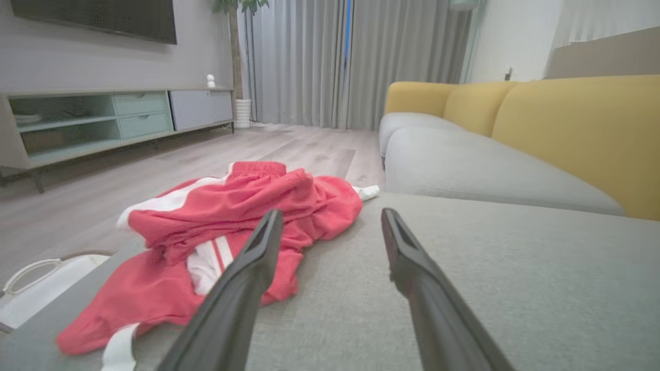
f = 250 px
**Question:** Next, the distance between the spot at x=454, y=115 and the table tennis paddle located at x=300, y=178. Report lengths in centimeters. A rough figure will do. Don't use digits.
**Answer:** Table tennis paddle not visible

**Question:** What's the range from the camera to the spot at x=308, y=221? Report lengths in centimeters. A rough figure will do. Don't use digits.
**Answer:** Twenty-eight centimetres

**Question:** Measure how far the spot at x=238, y=153 and the spot at x=425, y=105 are from each other. Report lengths in centimeters. A rough figure will do. Don't use digits.
**Answer:** One hundred ninety-five centimetres

**Question:** Camera-to-yellow backrest located at x=577, y=129 range? Report lengths in centimeters. A rough figure will do. Don't use digits.
**Answer:** Eighty-six centimetres

